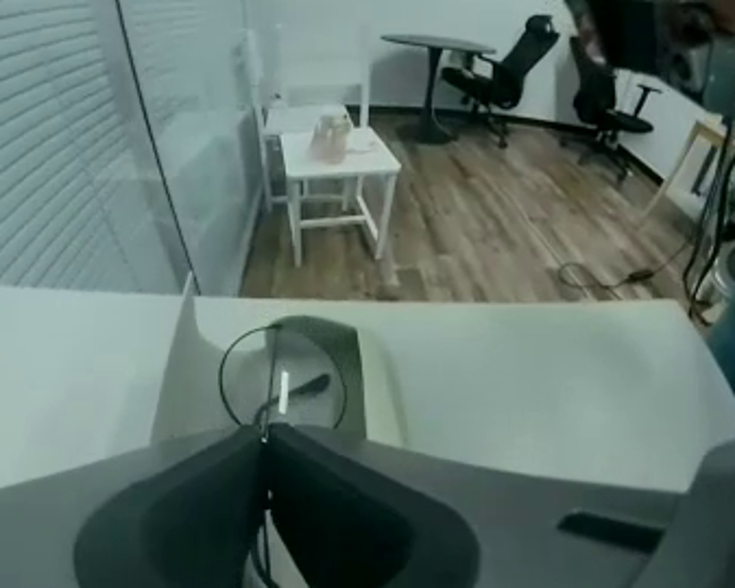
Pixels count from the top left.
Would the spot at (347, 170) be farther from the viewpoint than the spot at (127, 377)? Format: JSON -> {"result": true}
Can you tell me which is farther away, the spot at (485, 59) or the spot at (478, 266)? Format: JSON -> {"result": "spot at (485, 59)"}
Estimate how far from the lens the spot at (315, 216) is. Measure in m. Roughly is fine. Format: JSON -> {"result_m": 1.6}
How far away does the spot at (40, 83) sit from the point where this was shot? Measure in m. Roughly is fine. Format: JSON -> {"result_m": 0.2}
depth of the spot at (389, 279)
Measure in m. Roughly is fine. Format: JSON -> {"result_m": 1.3}
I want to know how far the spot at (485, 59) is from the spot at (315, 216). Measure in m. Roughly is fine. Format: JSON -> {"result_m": 2.0}
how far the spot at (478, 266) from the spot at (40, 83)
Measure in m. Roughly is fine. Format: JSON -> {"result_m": 1.5}
